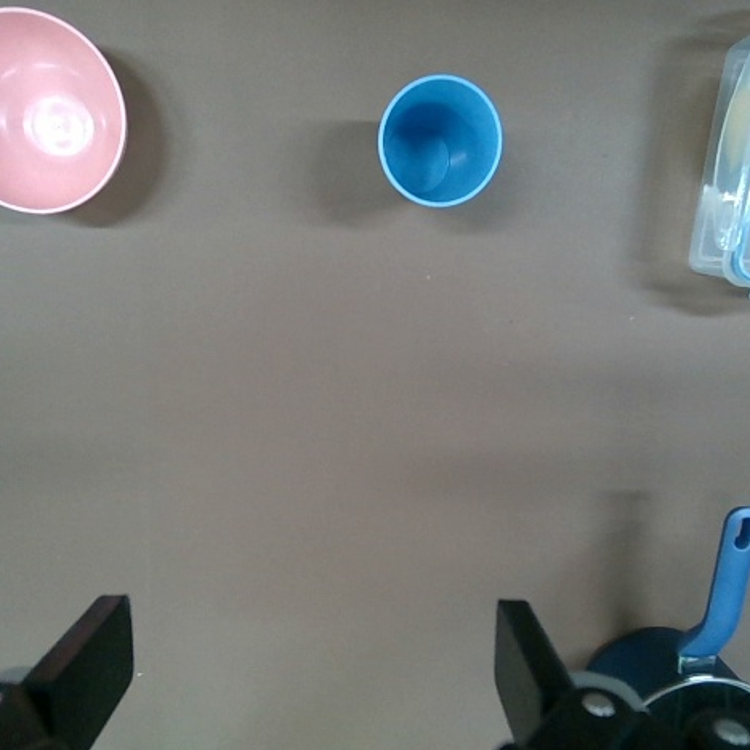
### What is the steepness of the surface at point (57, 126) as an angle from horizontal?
4°

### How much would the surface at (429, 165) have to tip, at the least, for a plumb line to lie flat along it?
88°

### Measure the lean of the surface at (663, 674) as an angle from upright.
5°

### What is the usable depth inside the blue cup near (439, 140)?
0.101 meters

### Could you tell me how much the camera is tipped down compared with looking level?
77°

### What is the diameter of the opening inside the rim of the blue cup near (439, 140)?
0.077 meters

